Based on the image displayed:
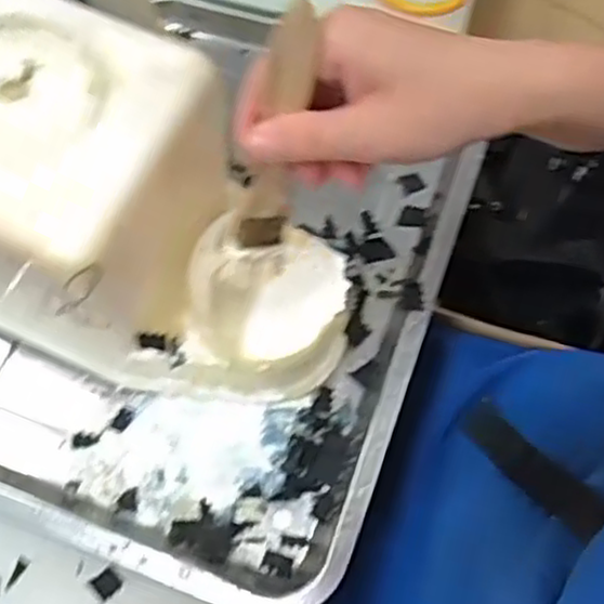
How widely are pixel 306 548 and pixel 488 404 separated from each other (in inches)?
6.38

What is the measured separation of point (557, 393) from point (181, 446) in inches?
9.42

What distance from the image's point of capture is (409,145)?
0.297 meters

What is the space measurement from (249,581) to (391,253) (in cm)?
21.8

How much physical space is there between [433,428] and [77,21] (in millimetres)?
344

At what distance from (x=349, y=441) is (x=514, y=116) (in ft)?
0.706

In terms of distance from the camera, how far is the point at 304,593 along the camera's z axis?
40.0 centimetres

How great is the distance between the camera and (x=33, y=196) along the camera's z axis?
1.102 feet

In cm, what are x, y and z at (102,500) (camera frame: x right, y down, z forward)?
(-11.4, 11.3, 44.1)

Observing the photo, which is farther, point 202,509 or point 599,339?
point 599,339

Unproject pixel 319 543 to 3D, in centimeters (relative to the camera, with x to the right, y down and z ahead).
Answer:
(0.9, 13.2, 42.8)

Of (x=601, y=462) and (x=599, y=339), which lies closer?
(x=601, y=462)

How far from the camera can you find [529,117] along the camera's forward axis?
0.308 metres

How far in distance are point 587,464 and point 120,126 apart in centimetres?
30.6

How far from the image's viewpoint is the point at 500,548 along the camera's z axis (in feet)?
1.486

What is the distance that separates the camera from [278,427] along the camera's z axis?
0.450 m

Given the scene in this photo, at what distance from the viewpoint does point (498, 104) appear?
0.984 ft

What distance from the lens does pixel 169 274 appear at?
1.349 feet

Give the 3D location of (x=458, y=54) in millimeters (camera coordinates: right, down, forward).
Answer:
(60, -96, 297)

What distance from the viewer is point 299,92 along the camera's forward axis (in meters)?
0.301
